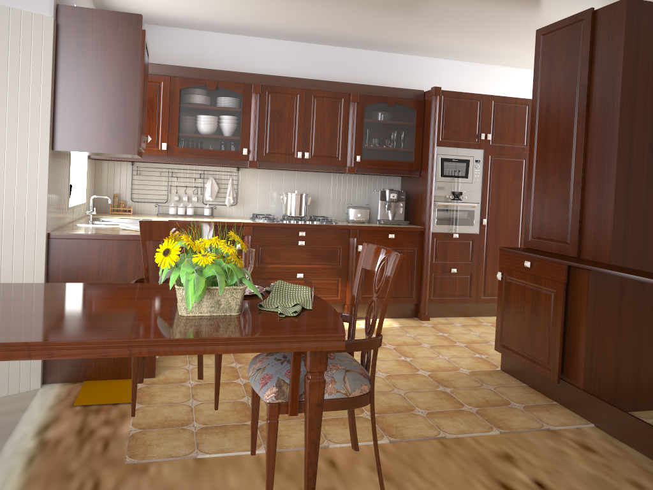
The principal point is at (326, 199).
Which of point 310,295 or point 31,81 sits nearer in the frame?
point 310,295

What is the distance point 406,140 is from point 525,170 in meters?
1.17

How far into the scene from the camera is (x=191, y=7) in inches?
170

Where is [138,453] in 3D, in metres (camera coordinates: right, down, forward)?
(-0.78, 1.04, 2.32)

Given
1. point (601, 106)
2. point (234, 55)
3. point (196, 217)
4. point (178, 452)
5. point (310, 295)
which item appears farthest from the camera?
point (234, 55)

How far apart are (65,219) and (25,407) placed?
1186 millimetres

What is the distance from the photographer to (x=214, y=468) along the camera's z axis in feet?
7.37

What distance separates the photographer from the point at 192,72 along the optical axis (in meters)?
4.53

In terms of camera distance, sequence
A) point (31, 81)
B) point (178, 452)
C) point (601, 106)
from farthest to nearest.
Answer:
point (601, 106) > point (31, 81) > point (178, 452)

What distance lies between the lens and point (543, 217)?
3.47 m

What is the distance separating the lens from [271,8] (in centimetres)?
423

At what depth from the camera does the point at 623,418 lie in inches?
105

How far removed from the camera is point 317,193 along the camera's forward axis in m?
5.30

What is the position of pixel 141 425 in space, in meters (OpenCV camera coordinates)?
(-0.84, 1.03, 2.58)

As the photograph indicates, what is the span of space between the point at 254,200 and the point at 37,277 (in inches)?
94.0

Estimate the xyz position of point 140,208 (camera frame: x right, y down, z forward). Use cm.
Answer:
(-161, 7, 489)

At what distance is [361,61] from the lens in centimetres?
537

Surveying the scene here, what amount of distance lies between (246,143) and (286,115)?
0.41 meters

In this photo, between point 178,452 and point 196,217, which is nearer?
point 178,452

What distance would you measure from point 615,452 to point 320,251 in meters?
2.66

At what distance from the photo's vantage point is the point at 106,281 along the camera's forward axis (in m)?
3.11

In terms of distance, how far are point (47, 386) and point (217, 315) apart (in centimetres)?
196

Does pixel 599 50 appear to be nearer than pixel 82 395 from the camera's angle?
No
